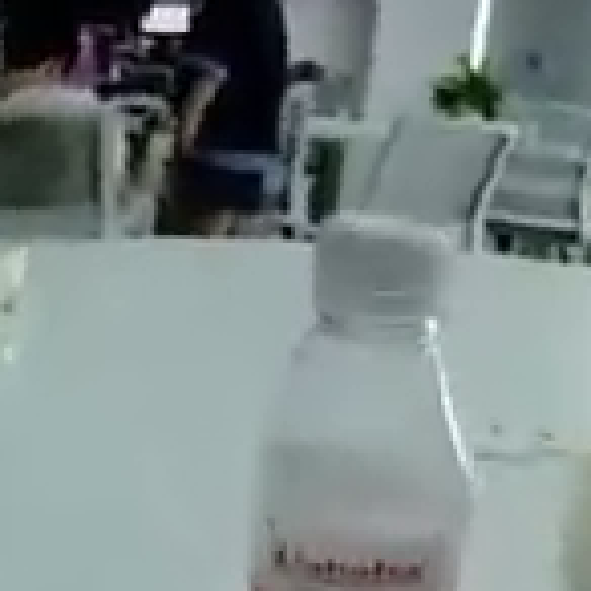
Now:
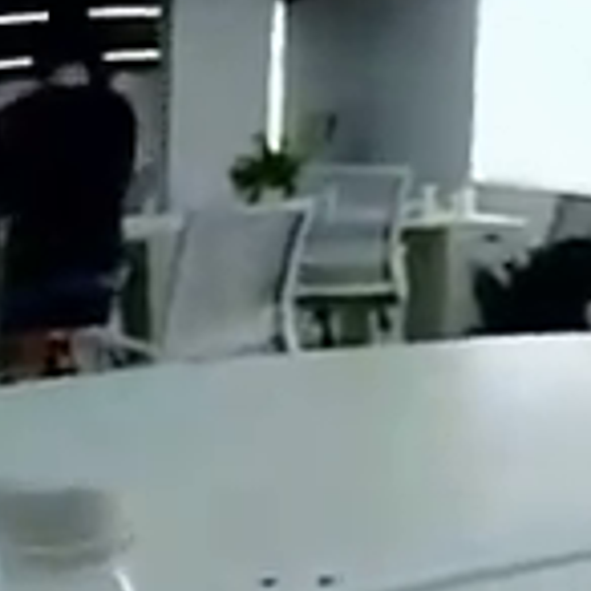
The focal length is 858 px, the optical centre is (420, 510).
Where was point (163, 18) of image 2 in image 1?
out of view
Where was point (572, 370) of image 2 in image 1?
out of view
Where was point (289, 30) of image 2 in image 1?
out of view
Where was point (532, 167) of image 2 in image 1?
out of view
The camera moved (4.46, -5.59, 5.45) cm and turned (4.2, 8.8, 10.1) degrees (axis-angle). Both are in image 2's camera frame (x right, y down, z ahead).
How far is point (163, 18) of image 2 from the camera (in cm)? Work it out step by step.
Same point in image 1: out of view, so can't triangulate
Depth by eye: about 478.9 cm
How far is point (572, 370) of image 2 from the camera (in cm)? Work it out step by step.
Same point in image 1: out of view, so can't triangulate
Depth by eye: about 102.1 cm
